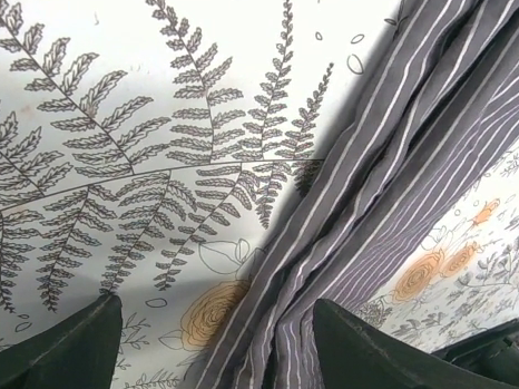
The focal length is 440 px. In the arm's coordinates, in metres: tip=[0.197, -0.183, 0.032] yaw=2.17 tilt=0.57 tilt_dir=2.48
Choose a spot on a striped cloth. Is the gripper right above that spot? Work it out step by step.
Striped cloth: at (485, 52)
Going straight down, the gripper lands at: (189, 274)
Offset right in the picture ≈ 0.109 m
Offset up in the picture ≈ 0.066 m
Picture right, in the arm's axes = (cos(yaw), sin(yaw)) = (cos(2.17), sin(2.17)) = (-0.564, 0.826)
Picture up, in the arm's axes = (-sin(yaw), cos(yaw)) = (-0.826, -0.564)
Move = offset right × picture right + offset up × picture up = 0.109 × (-0.564, 0.826) + 0.066 × (-0.826, -0.564) = (-0.116, 0.053) m
New position = tip + move = (0.197, -0.183) + (-0.116, 0.053) = (0.081, -0.130) m
Length of the move = √((-0.116)² + 0.053²) = 0.128 m
Lined up (within 0.02 m)? 0.128 ≥ 0.02, so no
